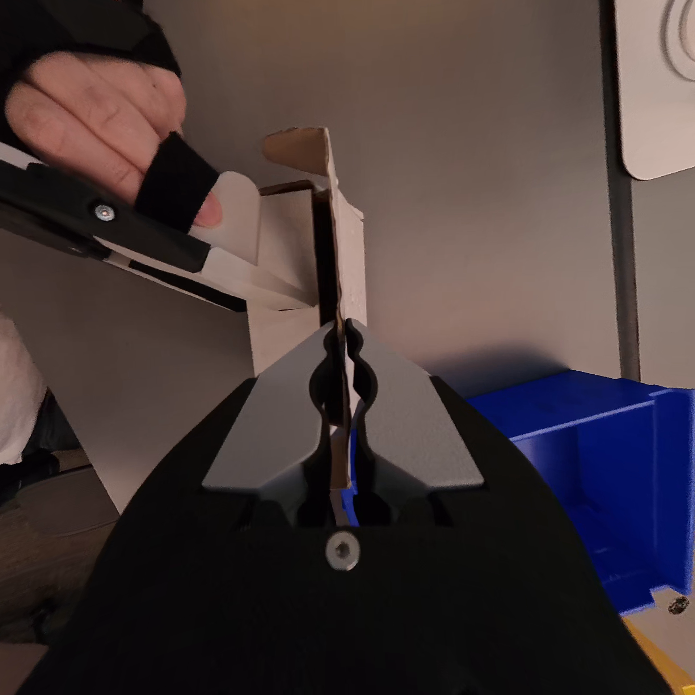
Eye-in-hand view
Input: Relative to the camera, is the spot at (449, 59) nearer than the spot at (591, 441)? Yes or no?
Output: Yes.
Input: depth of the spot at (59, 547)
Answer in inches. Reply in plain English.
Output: About 42.7 inches.
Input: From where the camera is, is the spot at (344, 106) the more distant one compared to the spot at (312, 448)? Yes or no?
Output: Yes.
